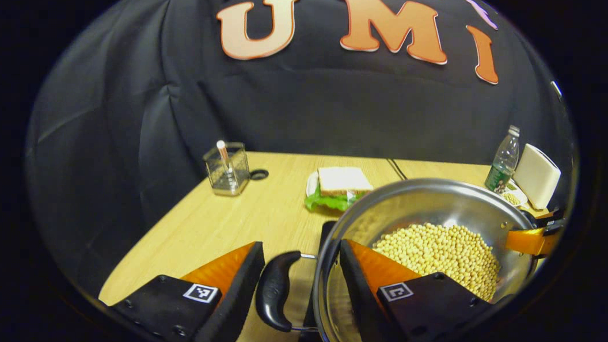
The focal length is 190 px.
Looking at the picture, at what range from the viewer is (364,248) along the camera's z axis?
0.416ft

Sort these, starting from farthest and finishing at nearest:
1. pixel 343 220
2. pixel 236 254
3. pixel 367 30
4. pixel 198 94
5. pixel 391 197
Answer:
pixel 198 94, pixel 367 30, pixel 391 197, pixel 343 220, pixel 236 254

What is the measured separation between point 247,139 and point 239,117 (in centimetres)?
10.2

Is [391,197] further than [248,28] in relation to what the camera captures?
No

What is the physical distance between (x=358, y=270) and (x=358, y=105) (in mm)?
550

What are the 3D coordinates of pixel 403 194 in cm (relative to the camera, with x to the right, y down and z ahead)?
(12.0, 3.3, 19.7)

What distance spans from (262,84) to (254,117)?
0.142 m

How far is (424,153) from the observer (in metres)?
0.573

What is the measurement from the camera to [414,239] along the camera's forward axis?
18.6cm

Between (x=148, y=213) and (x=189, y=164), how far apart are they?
288 mm

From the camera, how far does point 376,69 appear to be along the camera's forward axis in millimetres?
450

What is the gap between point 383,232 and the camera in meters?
0.200

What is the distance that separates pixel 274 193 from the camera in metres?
0.418

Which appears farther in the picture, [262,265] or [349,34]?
[349,34]

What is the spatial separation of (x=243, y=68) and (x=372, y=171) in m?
0.556

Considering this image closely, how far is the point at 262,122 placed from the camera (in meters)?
0.635

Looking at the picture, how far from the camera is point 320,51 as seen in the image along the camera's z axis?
44.4cm

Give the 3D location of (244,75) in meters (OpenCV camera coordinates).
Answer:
(-0.200, -0.366, 0.524)

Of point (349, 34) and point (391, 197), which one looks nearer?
point (391, 197)

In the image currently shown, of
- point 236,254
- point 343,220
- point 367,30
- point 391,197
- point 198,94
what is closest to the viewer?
point 236,254

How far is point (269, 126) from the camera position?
0.641 metres

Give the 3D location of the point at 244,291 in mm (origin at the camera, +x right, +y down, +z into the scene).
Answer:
(-33, 79, 80)

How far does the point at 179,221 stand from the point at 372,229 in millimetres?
365
